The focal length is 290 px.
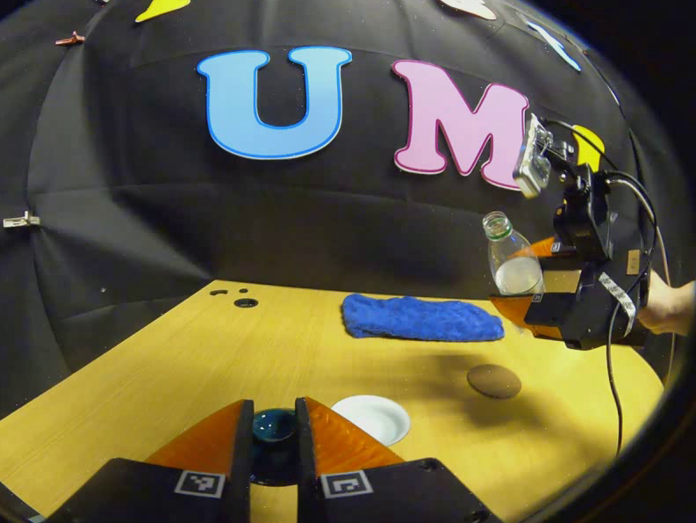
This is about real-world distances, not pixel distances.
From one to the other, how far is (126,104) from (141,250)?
0.451 m

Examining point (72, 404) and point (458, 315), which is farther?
point (458, 315)

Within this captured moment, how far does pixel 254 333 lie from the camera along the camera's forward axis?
459 mm

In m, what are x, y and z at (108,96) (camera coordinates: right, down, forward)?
(-0.560, -0.521, 0.405)

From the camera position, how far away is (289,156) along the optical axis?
53.1 centimetres

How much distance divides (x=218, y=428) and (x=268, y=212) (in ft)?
1.819

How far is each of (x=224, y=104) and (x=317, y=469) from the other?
0.652m

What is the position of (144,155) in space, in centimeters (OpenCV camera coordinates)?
(-45.9, -30.6, 49.6)

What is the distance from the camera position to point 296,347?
0.433 metres

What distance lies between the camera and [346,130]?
0.526m

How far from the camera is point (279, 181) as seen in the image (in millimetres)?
561

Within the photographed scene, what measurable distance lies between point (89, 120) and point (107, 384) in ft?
2.414

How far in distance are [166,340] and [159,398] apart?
0.540ft

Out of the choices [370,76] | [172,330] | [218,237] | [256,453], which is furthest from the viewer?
[218,237]

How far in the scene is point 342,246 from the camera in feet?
2.078

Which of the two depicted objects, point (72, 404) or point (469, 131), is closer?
point (72, 404)

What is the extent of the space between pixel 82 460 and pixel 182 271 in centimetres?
59.6

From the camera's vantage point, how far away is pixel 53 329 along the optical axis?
38.4 cm

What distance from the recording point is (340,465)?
0.074 meters

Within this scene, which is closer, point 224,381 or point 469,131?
point 224,381

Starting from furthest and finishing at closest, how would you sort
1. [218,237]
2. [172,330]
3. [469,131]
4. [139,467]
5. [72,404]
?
[218,237] > [469,131] > [172,330] > [72,404] > [139,467]

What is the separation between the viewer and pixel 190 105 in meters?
0.463

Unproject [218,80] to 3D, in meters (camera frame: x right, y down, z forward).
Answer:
(-0.239, -0.456, 0.444)
